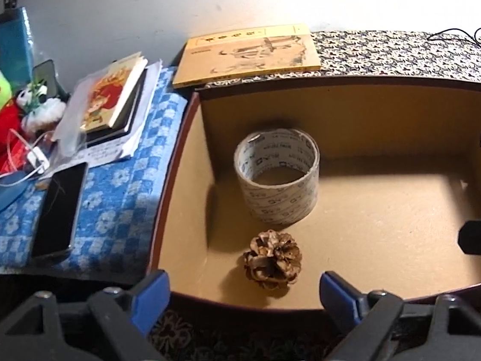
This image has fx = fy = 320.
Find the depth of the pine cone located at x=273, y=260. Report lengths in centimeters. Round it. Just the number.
26
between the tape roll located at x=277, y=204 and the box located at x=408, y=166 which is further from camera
box
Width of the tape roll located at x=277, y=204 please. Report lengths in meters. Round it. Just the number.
0.07
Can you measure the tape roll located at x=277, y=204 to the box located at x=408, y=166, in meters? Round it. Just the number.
0.17
